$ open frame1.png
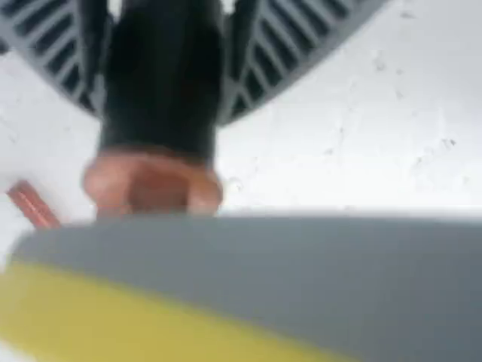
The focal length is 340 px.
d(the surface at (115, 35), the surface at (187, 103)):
3.1 centimeters
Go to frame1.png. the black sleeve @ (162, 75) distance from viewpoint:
9.7 centimeters
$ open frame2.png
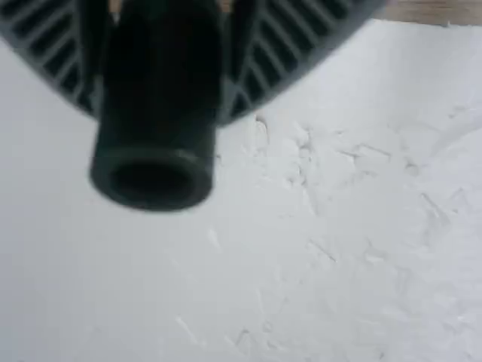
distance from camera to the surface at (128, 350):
26.6 centimeters
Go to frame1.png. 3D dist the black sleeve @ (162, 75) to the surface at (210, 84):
1.5 centimeters
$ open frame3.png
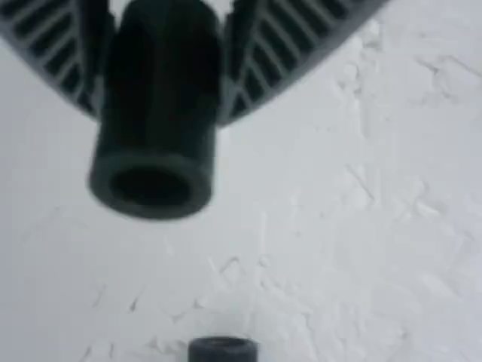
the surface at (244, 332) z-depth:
20.8 centimeters
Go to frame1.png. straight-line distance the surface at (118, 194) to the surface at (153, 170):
1.2 centimeters
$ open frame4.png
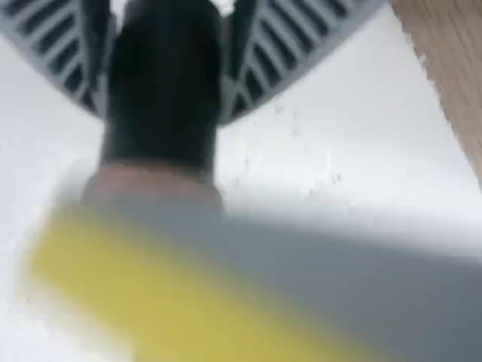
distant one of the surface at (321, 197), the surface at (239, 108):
the surface at (321, 197)
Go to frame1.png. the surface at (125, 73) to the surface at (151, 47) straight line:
1.0 centimeters
